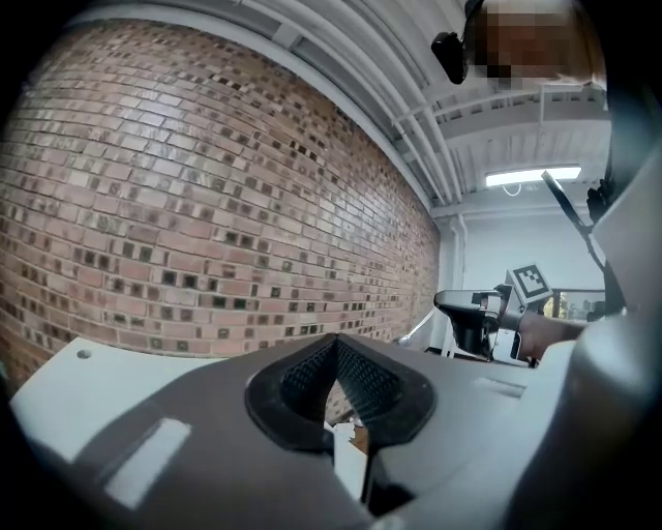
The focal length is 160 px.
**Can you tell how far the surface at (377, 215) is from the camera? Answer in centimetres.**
115.8

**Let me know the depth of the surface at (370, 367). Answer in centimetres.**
7.1

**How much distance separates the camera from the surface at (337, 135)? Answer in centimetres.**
88.0

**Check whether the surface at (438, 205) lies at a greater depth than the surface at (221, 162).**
yes

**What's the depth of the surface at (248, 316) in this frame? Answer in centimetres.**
56.5

